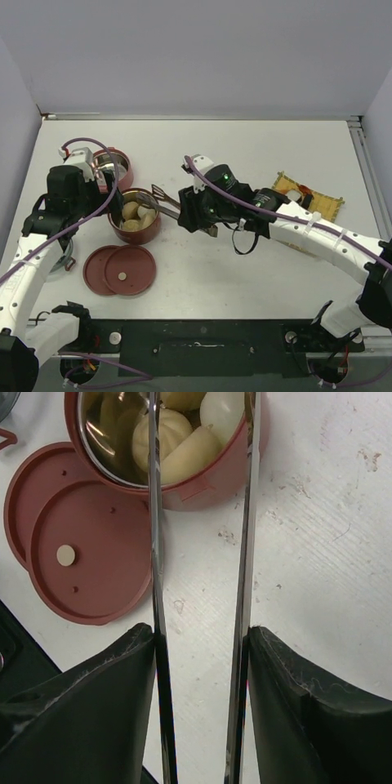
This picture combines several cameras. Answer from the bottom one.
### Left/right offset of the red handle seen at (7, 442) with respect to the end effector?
Something like 21.3 cm left.

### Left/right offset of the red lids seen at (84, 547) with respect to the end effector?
Something like 12.0 cm left.

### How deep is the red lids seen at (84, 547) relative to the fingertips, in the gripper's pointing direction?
I'd say 17.7 cm.

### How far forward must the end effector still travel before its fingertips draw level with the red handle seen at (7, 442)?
Something like 28.5 cm.

